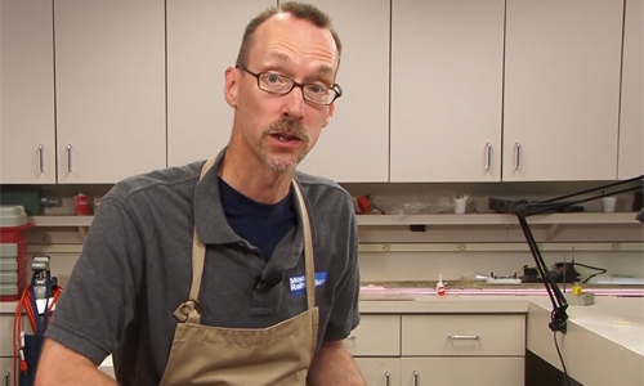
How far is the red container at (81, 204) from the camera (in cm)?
264.5
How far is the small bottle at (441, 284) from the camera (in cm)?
240.8
